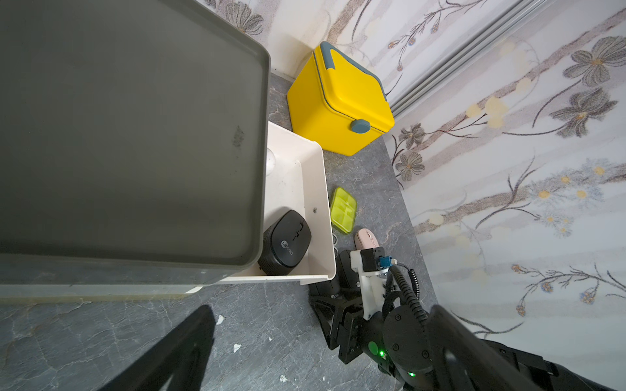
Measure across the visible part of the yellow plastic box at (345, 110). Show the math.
Physical size ≈ 23.9 cm
Edges: (297, 77), (380, 135)
Size in pixels = sqrt((380 - 297)^2 + (135 - 77)^2) = 101 px
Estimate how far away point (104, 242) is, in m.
0.100
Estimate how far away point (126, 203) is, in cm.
11.0
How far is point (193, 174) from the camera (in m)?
0.135
